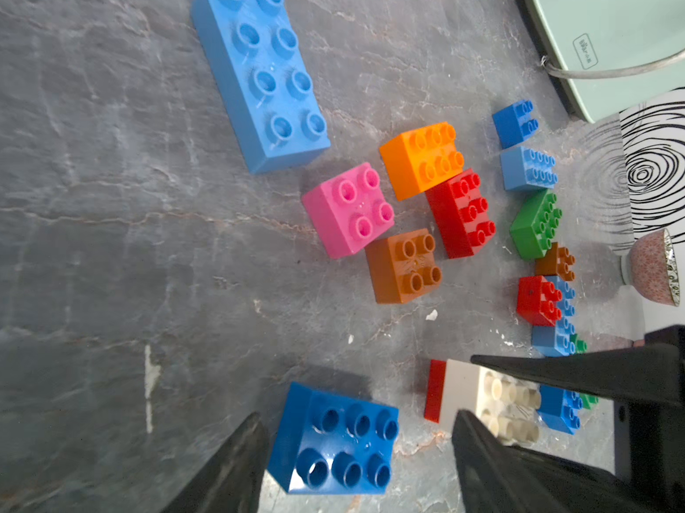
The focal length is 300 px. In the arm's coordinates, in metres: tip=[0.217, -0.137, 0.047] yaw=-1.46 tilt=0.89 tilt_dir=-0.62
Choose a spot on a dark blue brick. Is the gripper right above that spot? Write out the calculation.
Dark blue brick: at (336, 439)
Where the gripper would land: (326, 405)
Gap right in the picture ≈ 0.006 m
Gap up in the picture ≈ -0.013 m
Picture right, in the arm's axes = (cos(yaw), sin(yaw)) = (cos(-1.46), sin(-1.46)) = (0.111, -0.994)
Picture up, in the arm's axes = (-sin(yaw), cos(yaw)) = (0.994, 0.111)
Move = gap right × picture right + gap up × picture up = 0.006 × (0.111, -0.994) + (-0.013) × (0.994, 0.111) = (-0.012, -0.007) m
Goal = tip + move = (0.217, -0.137) + (-0.012, -0.007) = (0.205, -0.144) m
Distance to move = √((-0.012)² + (-0.007)²) = 0.014 m
Lined up (within 0.02 m)? 0.014 < 0.02, so yes
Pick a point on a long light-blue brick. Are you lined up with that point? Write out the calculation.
Long light-blue brick: at (258, 74)
Where the gripper would land: (326, 405)
Gap right in the picture ≈ -0.031 m
Gap up in the picture ≈ 0.113 m
Picture right, in the arm's axes = (cos(yaw), sin(yaw)) = (cos(-1.46), sin(-1.46)) = (0.111, -0.994)
Picture up, in the arm's axes = (-sin(yaw), cos(yaw)) = (0.994, 0.111)
Move = gap right × picture right + gap up × picture up = -0.031 × (0.111, -0.994) + 0.113 × (0.994, 0.111) = (0.109, 0.043) m
Goal = tip + move = (0.217, -0.137) + (0.109, 0.043) = (0.326, -0.094) m
Distance to move = √(0.109² + 0.043²) = 0.117 m
Lined up (within 0.02 m)? 0.117 ≥ 0.02, so no
